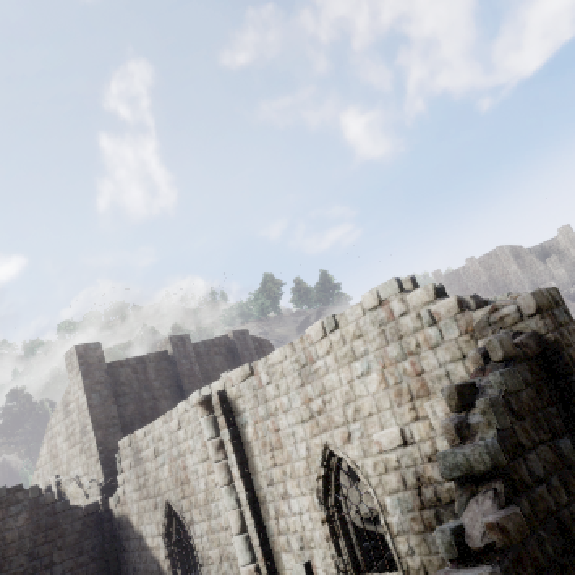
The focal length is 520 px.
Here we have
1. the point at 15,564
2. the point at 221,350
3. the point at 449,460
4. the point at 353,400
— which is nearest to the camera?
the point at 449,460

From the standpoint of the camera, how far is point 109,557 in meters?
21.6

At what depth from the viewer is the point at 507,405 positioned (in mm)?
7776

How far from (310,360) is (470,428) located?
6.25 metres

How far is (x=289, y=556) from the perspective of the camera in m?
14.4

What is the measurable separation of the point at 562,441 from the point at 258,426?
8.73 m

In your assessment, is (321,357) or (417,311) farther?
(321,357)

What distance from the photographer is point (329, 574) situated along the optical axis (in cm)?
1330

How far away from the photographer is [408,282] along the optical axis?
38.9 feet

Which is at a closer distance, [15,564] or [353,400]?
[353,400]

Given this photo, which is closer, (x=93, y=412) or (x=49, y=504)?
(x=49, y=504)

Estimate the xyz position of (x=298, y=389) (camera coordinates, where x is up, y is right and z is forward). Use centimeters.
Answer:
(-267, 30, 1388)

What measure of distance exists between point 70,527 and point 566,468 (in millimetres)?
19728

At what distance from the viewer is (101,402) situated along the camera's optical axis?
2399cm

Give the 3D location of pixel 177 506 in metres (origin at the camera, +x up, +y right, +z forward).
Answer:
(-7.41, -3.75, 18.25)

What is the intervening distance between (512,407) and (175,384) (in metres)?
21.7

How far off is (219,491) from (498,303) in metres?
10.4

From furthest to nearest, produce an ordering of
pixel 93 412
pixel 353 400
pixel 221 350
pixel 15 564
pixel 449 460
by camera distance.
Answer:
pixel 221 350
pixel 93 412
pixel 15 564
pixel 353 400
pixel 449 460

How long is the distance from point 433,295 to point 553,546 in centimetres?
503

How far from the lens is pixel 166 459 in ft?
61.3

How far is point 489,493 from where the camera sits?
22.5 ft

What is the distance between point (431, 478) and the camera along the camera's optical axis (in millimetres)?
11113

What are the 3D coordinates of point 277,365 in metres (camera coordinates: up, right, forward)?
(-2.13, -0.27, 14.44)
